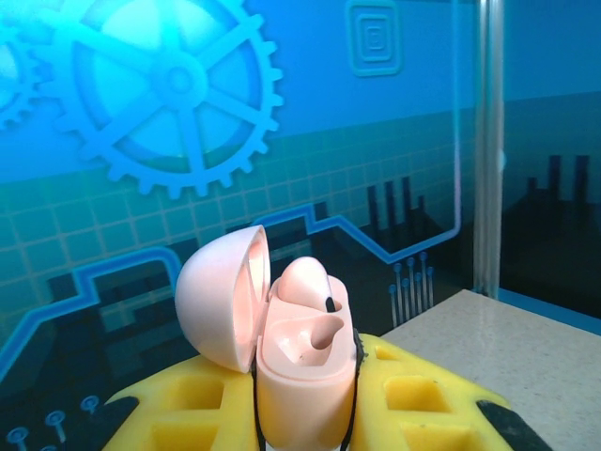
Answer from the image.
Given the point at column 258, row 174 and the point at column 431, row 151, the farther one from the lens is the point at column 431, row 151.
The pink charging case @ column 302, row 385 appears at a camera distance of 6.9 cm.
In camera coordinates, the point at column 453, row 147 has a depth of 73.6 cm.
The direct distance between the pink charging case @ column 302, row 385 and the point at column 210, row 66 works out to 47.1 cm.
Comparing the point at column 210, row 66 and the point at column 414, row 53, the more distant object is the point at column 414, row 53.
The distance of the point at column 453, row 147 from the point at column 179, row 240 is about 56.1 cm.
